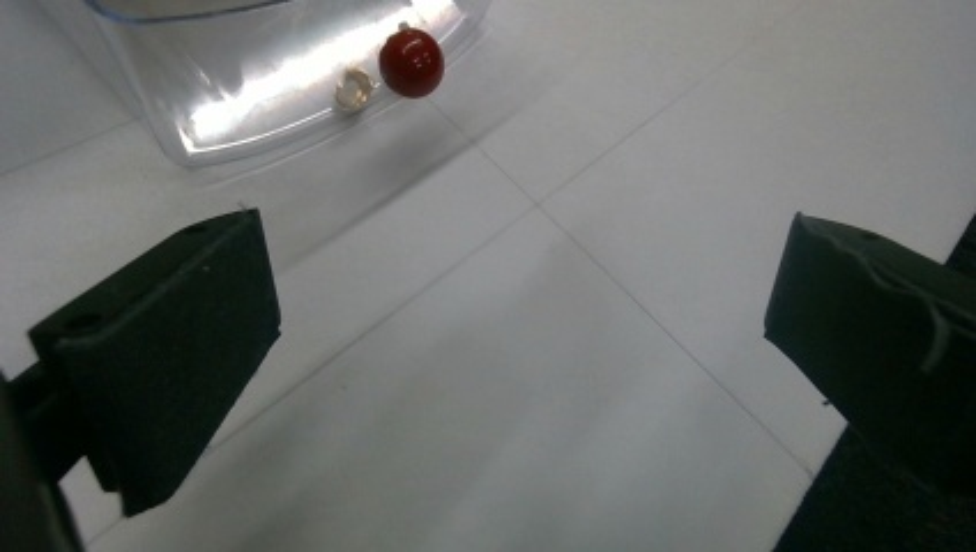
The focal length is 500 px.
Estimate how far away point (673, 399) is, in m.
0.136
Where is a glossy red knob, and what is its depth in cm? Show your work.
Location: (410, 56)
Edges: (388, 39), (435, 86)
Span in pixels = √((435 − 388)² + (86 − 39)²) = 66 px
Actual span ≈ 1.6 cm
Depth = focal length × actual span / span in pixels = 500 × 1.6 / 66 = 12.1 cm
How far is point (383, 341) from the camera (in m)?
0.128
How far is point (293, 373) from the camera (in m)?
0.121
